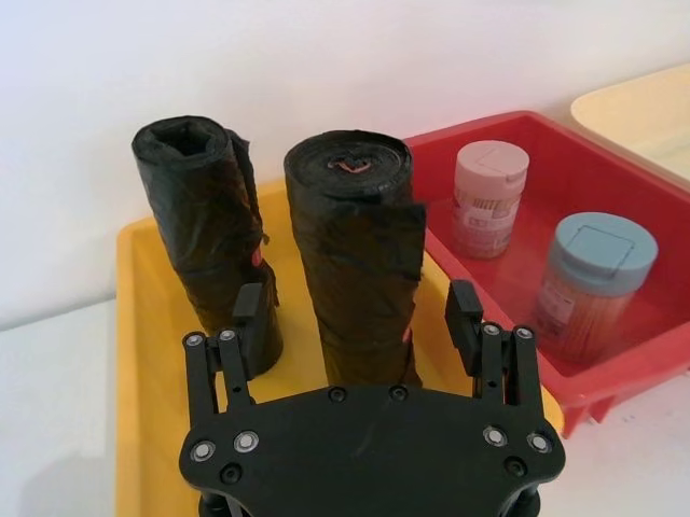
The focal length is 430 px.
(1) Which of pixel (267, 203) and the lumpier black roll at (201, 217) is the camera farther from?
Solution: pixel (267, 203)
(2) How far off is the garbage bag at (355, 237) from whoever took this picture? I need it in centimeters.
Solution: 14.8 centimeters
